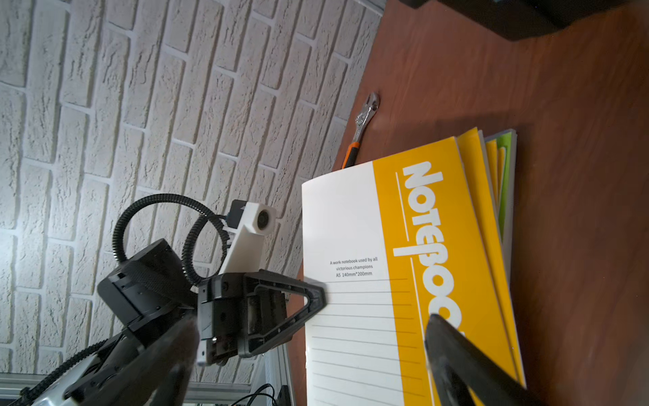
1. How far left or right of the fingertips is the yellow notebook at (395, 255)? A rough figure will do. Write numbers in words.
right by sixty-four millimetres
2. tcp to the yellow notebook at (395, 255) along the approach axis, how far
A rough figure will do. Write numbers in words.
eighty-one millimetres
